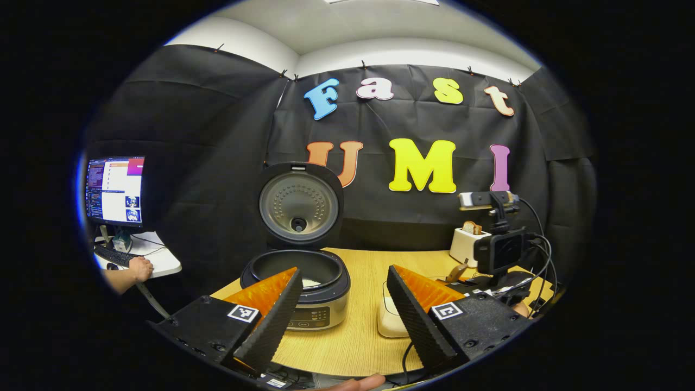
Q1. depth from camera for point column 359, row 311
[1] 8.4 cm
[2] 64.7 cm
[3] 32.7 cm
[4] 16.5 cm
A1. [3]

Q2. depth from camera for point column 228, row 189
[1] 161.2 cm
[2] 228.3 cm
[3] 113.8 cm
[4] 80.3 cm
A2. [4]

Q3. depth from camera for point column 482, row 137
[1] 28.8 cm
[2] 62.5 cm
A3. [2]

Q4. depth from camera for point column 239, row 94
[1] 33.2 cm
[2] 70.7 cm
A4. [2]

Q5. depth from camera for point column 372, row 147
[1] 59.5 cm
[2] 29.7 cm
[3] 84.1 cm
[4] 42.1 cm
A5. [3]

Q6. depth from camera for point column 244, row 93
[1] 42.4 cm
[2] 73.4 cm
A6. [2]

